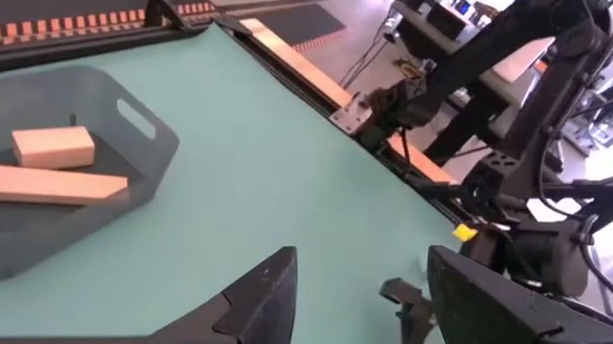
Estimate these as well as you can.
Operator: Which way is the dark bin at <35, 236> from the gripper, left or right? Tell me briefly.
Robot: For the dark bin at <35, 236>, it's left.
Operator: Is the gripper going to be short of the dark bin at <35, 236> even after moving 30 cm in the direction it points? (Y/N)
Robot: N
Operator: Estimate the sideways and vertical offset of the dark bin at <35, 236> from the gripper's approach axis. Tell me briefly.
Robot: Go 23.9 cm left and 6.4 cm down.
